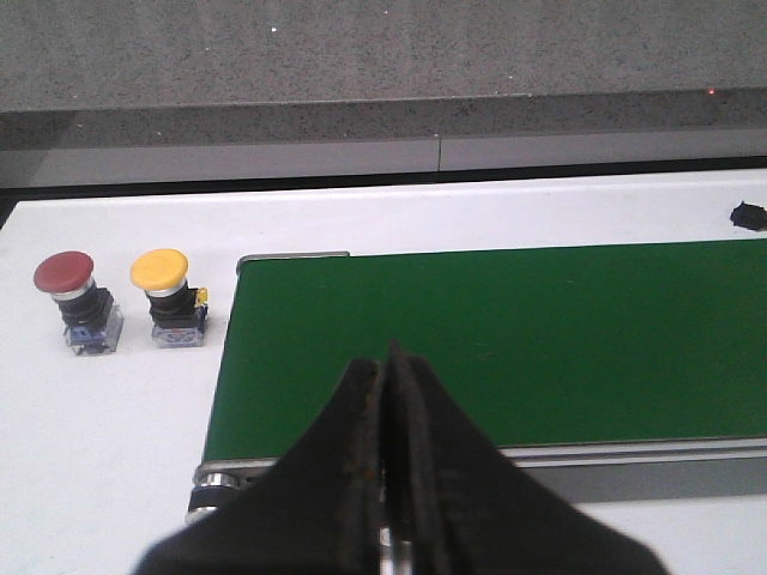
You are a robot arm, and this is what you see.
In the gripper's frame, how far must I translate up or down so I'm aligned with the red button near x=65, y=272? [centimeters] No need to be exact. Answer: 7 cm down.
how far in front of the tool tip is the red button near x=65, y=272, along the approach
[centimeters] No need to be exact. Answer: 28 cm.
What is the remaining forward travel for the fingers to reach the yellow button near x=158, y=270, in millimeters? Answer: 279 mm.
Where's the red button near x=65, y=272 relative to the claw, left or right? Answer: Left.
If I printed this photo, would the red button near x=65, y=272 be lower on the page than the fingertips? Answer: No.
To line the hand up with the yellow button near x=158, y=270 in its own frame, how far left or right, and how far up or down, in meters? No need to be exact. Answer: 0.15 m left, 0.07 m down.
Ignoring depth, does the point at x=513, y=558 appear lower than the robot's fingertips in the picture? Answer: Yes.
